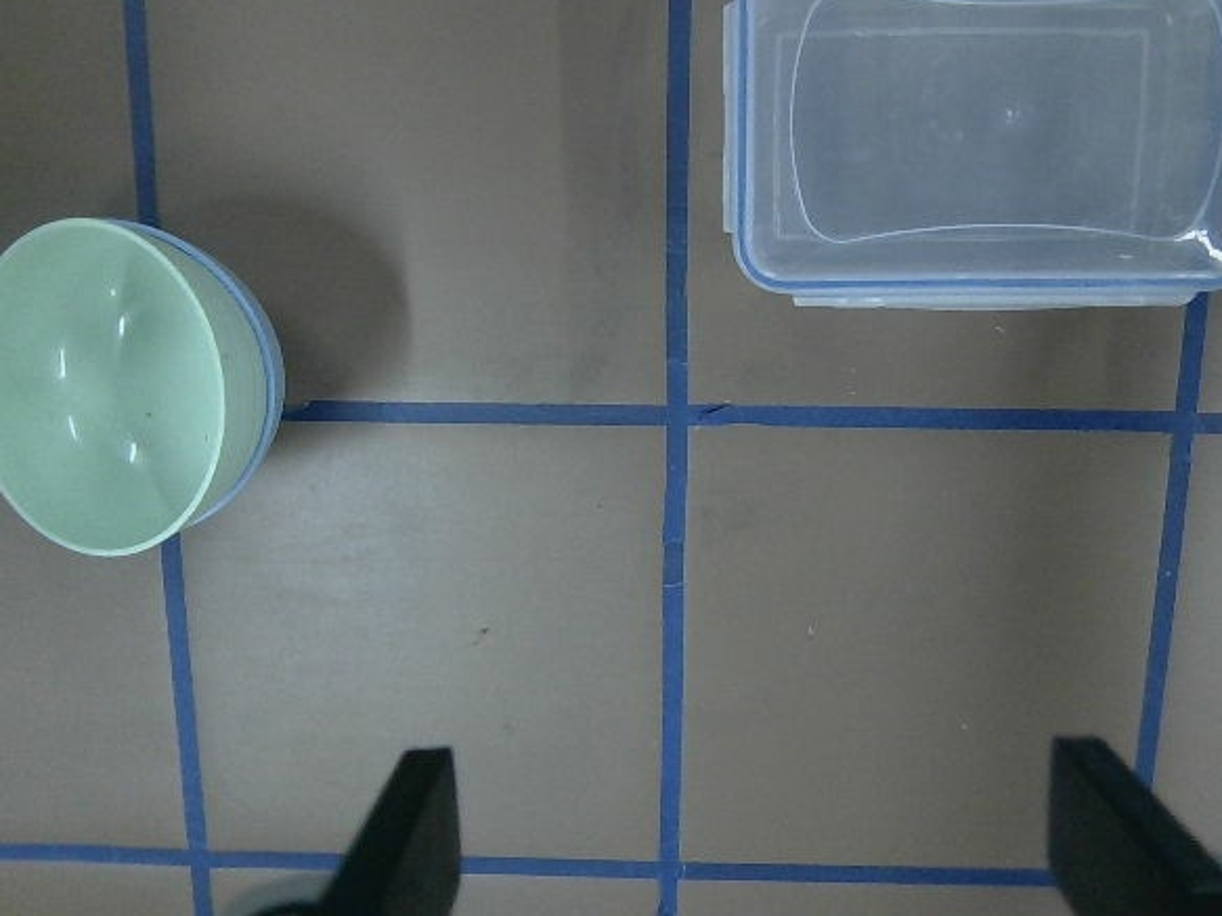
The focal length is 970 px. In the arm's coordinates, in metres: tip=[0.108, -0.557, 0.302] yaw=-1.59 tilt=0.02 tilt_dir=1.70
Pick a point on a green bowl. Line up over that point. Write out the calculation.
Green bowl: at (105, 382)
Where the gripper would land: (715, 462)
Error right in the image ≈ -0.277 m
Error up in the image ≈ 0.045 m
Image right, in the arm's axes = (cos(yaw), sin(yaw)) = (cos(-1.59), sin(-1.59)) = (-0.019, -1.000)
Image up, in the arm's axes = (-sin(yaw), cos(yaw)) = (1.000, -0.019)
Move = error right * image right + error up * image up = -0.277 * (-0.019, -1.000) + 0.045 * (1.000, -0.019) = (0.050, 0.276) m
Target = tip + move = (0.108, -0.557) + (0.050, 0.276) = (0.158, -0.281) m
Length of the move = sqrt(0.050^2 + 0.276^2) = 0.280 m
Lined up to begin with (within 0.02 m)? 0.280 >= 0.02, so no
